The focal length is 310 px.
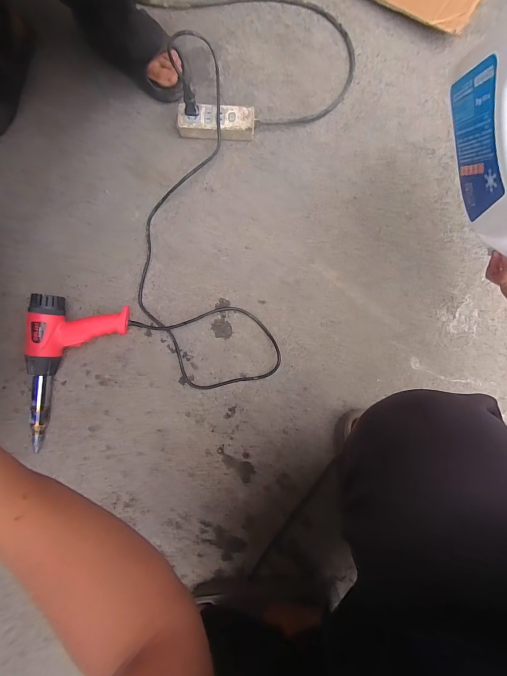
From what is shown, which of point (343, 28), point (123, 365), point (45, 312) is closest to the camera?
point (45, 312)

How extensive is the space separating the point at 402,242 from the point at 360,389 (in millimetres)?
317

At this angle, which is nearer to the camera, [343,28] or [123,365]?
[123,365]

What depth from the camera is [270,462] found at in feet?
1.975

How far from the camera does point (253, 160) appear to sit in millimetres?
647

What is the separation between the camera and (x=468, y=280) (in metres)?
0.646

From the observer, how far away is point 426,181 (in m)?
0.656

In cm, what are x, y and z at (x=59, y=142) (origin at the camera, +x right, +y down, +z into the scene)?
(-39.7, -39.6, 62.9)

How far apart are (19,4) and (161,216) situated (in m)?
0.455

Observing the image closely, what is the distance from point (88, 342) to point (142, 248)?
8.49 inches

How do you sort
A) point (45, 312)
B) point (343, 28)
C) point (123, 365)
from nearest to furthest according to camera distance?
point (45, 312), point (123, 365), point (343, 28)

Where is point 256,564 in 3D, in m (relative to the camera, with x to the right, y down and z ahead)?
(0.004, 0.437, 0.572)

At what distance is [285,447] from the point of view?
60.5 cm

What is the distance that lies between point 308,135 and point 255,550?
84.4 cm

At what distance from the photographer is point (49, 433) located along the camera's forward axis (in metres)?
0.571

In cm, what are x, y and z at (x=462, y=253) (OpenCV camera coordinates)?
(43.3, -17.3, 65.0)

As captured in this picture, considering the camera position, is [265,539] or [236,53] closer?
[265,539]

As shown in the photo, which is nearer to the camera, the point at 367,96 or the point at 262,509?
the point at 262,509

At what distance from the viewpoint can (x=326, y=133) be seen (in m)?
0.656

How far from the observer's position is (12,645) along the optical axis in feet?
1.712

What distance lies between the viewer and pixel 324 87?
2.162 ft

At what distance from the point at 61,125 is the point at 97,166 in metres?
0.112

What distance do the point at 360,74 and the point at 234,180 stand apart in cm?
34.9
